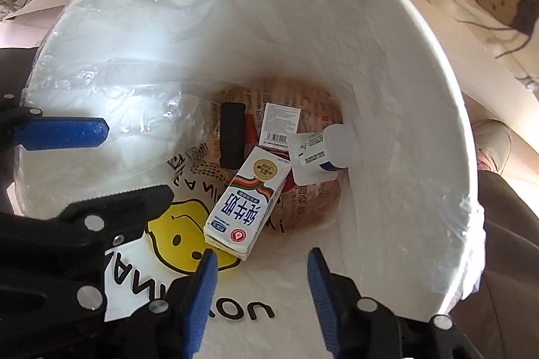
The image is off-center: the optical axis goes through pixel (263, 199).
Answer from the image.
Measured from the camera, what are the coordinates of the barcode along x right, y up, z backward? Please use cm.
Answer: (1.8, 6.7, -31.2)
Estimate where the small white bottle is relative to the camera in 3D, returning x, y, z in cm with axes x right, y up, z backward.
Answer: (5.9, 4.1, -27.3)
